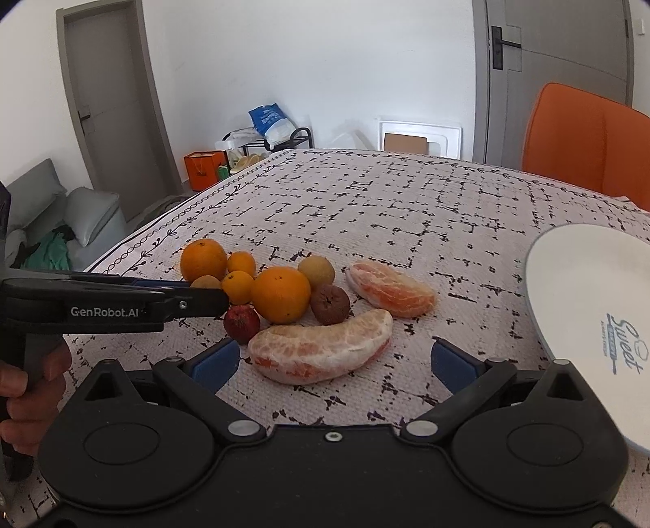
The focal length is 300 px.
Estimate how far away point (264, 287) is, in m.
0.19
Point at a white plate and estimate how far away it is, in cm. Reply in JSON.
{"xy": [588, 275], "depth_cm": 17.6}
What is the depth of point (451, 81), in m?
1.24
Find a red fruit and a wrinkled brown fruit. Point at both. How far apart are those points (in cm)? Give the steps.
Red fruit: at (242, 319), depth ≈ 18.0 cm
Wrinkled brown fruit: at (330, 303), depth ≈ 18.4 cm
Gap in the image plane ≈ 5.5 cm
Depth gap = 18.4 − 18.0 = 0.4 cm
Total distance = √(gap in the image plane² + depth gap²) = √(5.5² + 0.4²) = 5.5 cm
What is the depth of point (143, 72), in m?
1.70
